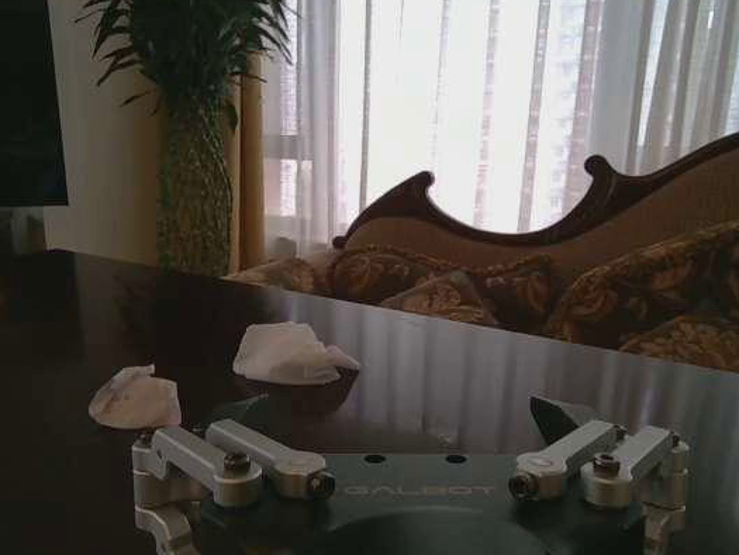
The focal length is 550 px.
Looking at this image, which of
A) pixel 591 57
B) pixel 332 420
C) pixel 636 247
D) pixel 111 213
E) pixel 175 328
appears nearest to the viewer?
pixel 332 420

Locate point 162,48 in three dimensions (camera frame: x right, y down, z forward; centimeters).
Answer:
(-74.9, -82.9, 199.0)

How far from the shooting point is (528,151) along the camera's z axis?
2238 millimetres

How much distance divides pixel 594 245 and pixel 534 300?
0.269 m

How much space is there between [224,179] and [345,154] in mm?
665

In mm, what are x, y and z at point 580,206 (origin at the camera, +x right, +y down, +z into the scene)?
(635, -214, 1646)

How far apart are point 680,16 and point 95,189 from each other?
2.600 meters

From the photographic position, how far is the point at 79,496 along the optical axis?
0.921ft

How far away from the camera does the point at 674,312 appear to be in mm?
1301

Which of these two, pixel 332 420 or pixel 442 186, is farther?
pixel 442 186

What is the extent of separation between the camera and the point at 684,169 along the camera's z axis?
4.910 ft

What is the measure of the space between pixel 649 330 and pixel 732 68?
3.925ft

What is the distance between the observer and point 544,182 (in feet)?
7.340

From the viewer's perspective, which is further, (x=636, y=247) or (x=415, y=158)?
(x=415, y=158)

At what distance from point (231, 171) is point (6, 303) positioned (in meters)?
2.229

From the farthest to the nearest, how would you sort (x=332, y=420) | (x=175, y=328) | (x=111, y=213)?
(x=111, y=213), (x=175, y=328), (x=332, y=420)

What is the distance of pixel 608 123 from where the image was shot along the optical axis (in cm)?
209.4

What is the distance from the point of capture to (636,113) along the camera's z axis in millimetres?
2045

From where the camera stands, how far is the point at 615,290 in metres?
1.373

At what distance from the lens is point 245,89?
2.718m

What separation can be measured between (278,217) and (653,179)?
189.9 cm

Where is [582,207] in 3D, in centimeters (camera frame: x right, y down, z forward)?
(63.9, -21.0, 164.4)

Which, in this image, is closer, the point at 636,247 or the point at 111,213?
the point at 636,247
